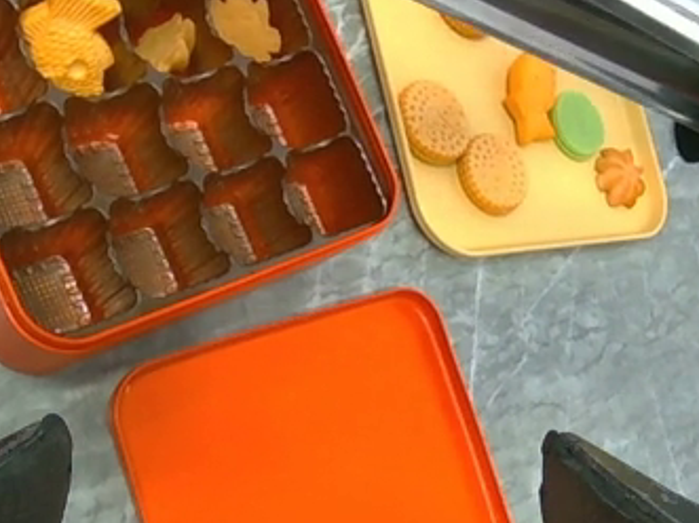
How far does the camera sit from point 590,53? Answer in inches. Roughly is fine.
approx. 8 inches

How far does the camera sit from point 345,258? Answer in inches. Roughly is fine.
approx. 17 inches

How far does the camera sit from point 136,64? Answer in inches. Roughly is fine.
approx. 14 inches

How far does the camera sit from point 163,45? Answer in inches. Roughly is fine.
approx. 14 inches

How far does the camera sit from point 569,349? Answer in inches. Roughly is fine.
approx. 20 inches

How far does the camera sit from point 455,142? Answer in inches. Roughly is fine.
approx. 19 inches

